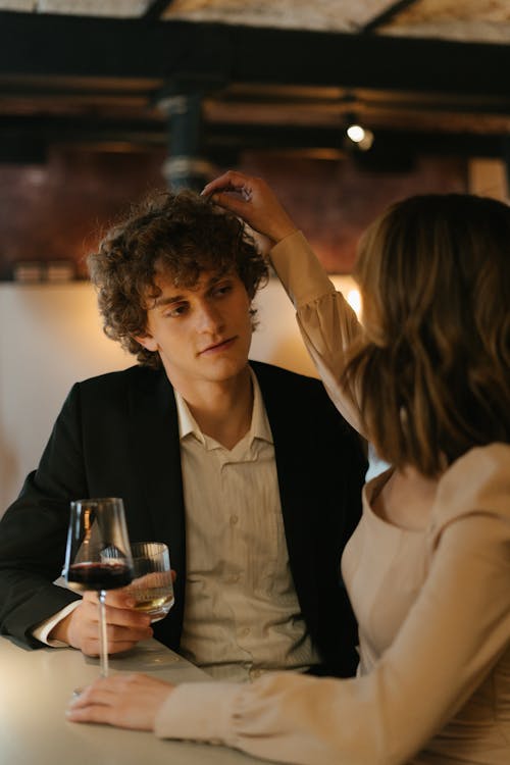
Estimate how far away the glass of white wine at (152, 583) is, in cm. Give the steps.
Edge pixels: (152, 542), (152, 624)
Actual size ~ 14.6 cm
Size in pixels = 624 - 542 = 82 px
Focal length ~ 1020 px
Distance from the camera = focal length * actual size / size in pixels = 1020 * 14.6 / 82 = 181.6 cm
